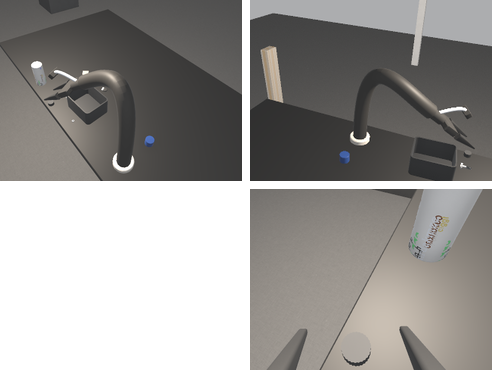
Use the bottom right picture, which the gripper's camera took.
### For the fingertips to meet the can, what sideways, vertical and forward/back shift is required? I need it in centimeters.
The displacement from the fingertips to the can in the end-effector frame is 9.1 centimetres right, 9.0 centimetres up and 7.5 centimetres forward.

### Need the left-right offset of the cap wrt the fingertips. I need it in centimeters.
The sideways correction needed to align the end effector with the cap is 0.3 centimetres right.

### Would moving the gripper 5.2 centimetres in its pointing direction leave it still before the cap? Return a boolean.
False

